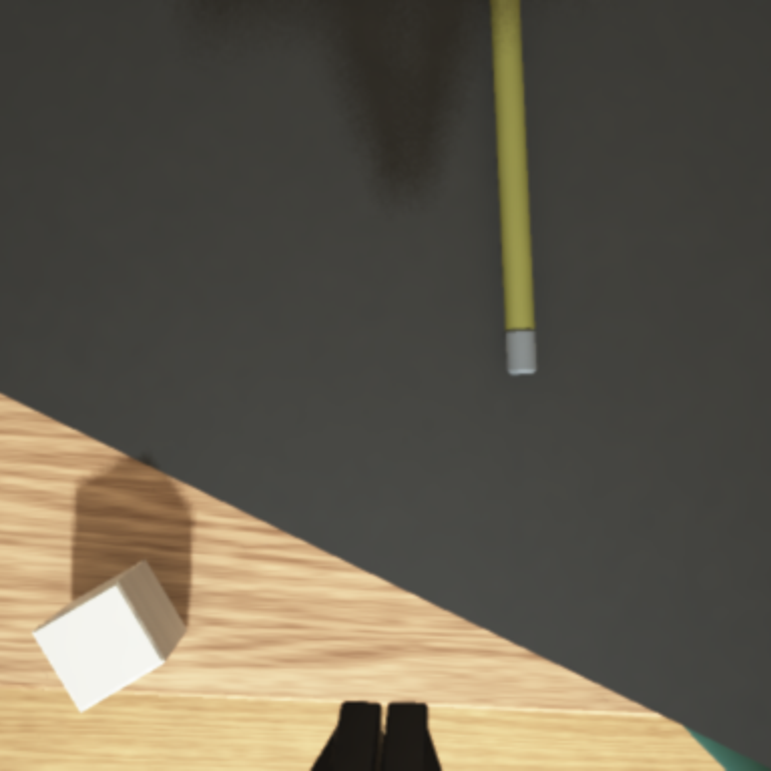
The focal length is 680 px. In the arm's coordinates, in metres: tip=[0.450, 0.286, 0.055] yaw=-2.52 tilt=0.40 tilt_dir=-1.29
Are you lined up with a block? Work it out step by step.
Block: at (111, 635)
Where the gripper would land: (372, 585)
Error right in the picture: about -0.062 m
Error up in the picture: about -0.004 m
Picture right, in the arm's axes = (cos(yaw), sin(yaw)) = (cos(-2.52), sin(-2.52)) = (-0.813, -0.582)
Picture up, in the arm's axes = (-sin(yaw), cos(yaw)) = (0.582, -0.813)
Move = error right * picture right + error up * picture up = -0.062 * (-0.813, -0.582) + (-0.004) * (0.582, -0.813) = (0.048, 0.039) m
Target = tip + move = (0.450, 0.286) + (0.048, 0.039) = (0.498, 0.325) m
Distance to move = sqrt(0.048^2 + 0.039^2) = 0.062 m
Lined up (within 0.02 m)? 0.062 >= 0.02, so no
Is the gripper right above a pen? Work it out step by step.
Pen: at (512, 185)
Where the gripper would land: (372, 585)
Error right in the picture: about 0.038 m
Error up in the picture: about 0.109 m
Picture right, in the arm's axes = (cos(yaw), sin(yaw)) = (cos(-2.52), sin(-2.52)) = (-0.813, -0.582)
Picture up, in the arm's axes = (-sin(yaw), cos(yaw)) = (0.582, -0.813)
Move = error right * picture right + error up * picture up = 0.038 * (-0.813, -0.582) + 0.109 * (0.582, -0.813) = (0.033, -0.111) m
Target = tip + move = (0.450, 0.286) + (0.033, -0.111) = (0.483, 0.175) m
Distance to move = sqrt(0.033^2 + (-0.111)^2) = 0.116 m
Lined up (within 0.02 m)? 0.116 >= 0.02, so no
